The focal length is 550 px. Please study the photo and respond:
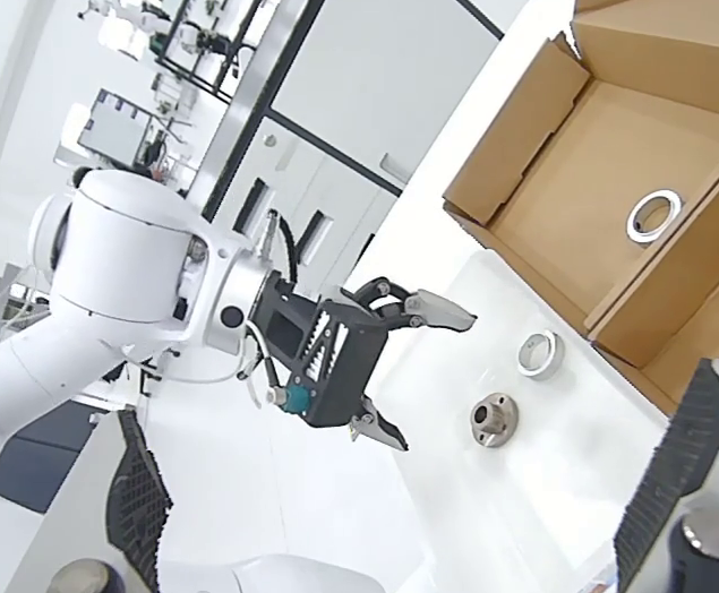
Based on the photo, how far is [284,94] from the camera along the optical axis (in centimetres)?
104.7

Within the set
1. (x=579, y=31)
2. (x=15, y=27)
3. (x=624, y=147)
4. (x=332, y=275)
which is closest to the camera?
(x=624, y=147)

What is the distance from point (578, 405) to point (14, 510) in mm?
515

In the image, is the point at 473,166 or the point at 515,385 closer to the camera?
the point at 515,385

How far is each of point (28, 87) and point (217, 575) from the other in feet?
20.679

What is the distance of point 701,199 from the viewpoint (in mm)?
361

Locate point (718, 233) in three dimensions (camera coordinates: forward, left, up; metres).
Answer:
(0.368, -0.251, 0.047)

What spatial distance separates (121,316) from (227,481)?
10.058ft

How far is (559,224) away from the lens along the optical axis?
56.9 cm

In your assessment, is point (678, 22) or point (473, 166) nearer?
point (678, 22)

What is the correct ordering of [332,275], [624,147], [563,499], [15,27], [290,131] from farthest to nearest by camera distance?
1. [15,27]
2. [332,275]
3. [290,131]
4. [624,147]
5. [563,499]

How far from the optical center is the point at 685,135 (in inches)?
18.83

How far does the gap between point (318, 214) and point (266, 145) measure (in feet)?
0.537

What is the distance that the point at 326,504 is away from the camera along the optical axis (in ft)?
6.863

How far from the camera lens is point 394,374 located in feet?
2.420

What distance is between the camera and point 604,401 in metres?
0.429

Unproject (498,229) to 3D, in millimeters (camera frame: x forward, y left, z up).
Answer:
(654, -157, 79)

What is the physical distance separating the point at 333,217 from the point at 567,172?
64.3 centimetres

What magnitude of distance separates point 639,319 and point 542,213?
0.776 feet

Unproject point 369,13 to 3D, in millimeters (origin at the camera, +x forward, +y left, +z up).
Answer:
(1045, -11, 499)

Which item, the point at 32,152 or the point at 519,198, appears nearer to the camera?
the point at 519,198

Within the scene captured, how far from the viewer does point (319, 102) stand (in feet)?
3.515

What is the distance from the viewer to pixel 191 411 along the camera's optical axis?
169.13 inches
